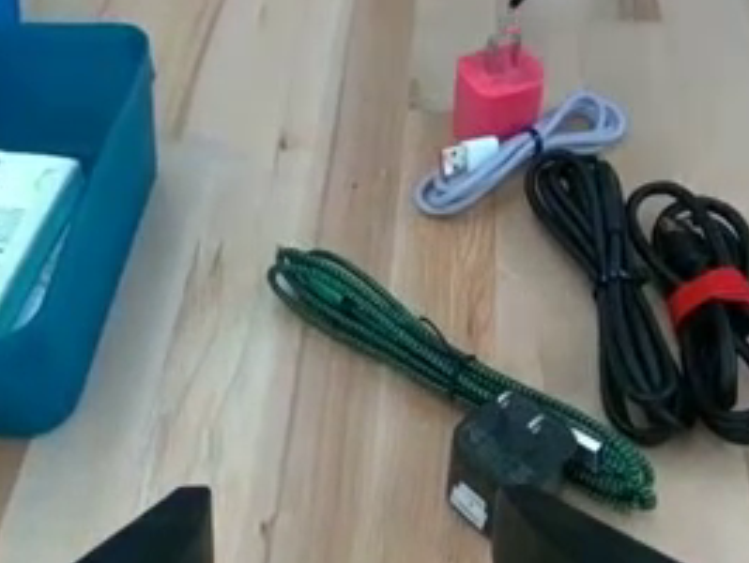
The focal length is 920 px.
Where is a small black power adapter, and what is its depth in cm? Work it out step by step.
Pixel: (519, 446)
Edge pixels: (449, 493), (563, 419)
Apparent size = √((563 − 449)² + (493 − 419)²) = 136 px
Actual size ≈ 4.5 cm
Depth = focal length × actual size / apparent size = 920 × 4.5 / 136 = 30.4 cm
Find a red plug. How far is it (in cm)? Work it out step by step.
Pixel: (502, 68)
Edge pixels: (498, 32), (498, 136)
Apparent size = 136 − 32 = 104 px
Actual size ≈ 4.5 cm
Depth = focal length × actual size / apparent size = 920 × 4.5 / 104 = 39.8 cm
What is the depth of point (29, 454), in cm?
34.8
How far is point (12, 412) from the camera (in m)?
0.338
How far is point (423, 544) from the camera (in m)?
0.313
